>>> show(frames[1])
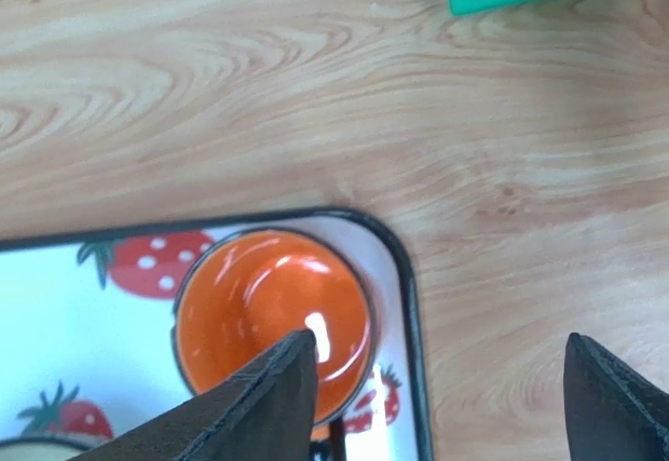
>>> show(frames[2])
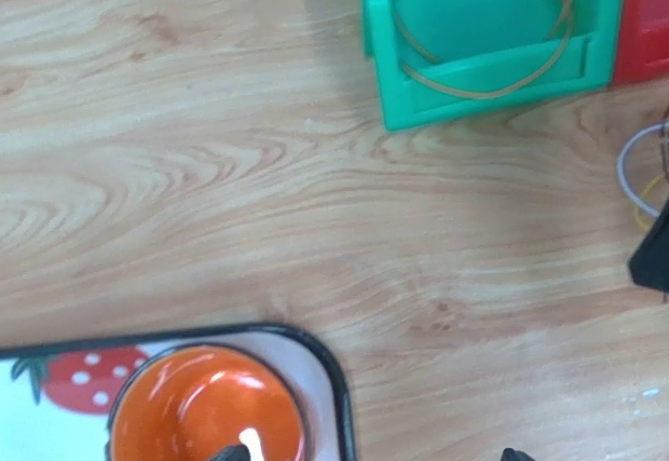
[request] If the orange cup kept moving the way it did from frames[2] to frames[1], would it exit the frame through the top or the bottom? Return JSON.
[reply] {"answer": "the top"}
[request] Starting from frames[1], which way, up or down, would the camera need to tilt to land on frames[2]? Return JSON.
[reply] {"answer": "up"}
